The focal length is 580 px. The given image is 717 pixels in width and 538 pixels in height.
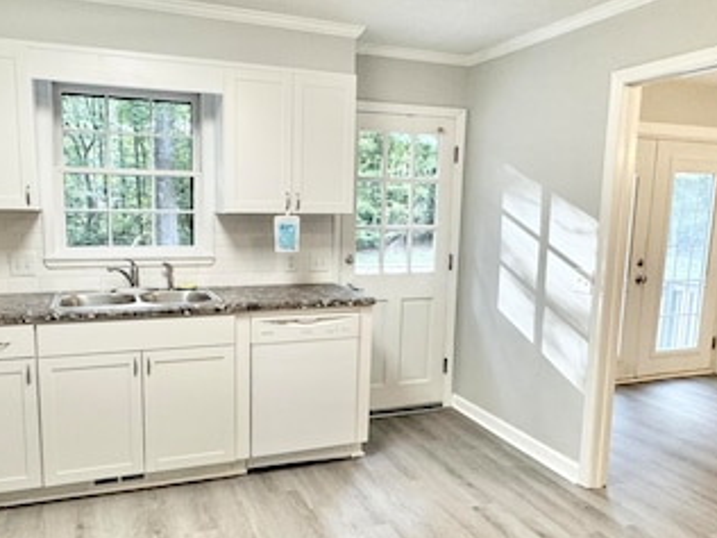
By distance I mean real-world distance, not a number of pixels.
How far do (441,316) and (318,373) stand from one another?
1.37 metres

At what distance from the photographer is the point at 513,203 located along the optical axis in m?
3.72

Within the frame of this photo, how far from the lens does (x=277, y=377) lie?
10.1 feet

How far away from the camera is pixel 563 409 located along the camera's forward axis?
3330 millimetres

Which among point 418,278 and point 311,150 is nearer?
point 311,150

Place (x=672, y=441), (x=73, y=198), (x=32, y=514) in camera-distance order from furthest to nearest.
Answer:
(x=672, y=441) → (x=73, y=198) → (x=32, y=514)

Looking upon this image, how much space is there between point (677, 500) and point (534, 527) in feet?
2.88

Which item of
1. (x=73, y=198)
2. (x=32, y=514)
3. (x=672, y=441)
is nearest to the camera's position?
(x=32, y=514)

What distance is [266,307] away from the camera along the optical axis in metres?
2.99

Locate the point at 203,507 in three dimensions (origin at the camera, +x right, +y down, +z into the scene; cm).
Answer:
(-77, 117, 275)

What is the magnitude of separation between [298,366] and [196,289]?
0.73 meters

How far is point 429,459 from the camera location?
3424 mm

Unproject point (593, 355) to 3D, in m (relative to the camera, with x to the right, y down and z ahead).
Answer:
(1.20, 0.46, 3.13)

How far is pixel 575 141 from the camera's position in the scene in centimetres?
325

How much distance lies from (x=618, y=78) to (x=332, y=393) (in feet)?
7.11

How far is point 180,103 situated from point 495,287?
7.47 feet

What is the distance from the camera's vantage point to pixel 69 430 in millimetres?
2654

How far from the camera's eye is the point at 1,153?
2708mm

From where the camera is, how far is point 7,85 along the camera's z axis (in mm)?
2707

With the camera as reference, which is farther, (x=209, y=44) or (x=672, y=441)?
(x=672, y=441)

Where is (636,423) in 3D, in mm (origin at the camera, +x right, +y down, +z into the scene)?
(1896, 1082, 4165)

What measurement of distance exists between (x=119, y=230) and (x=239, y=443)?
4.55 ft
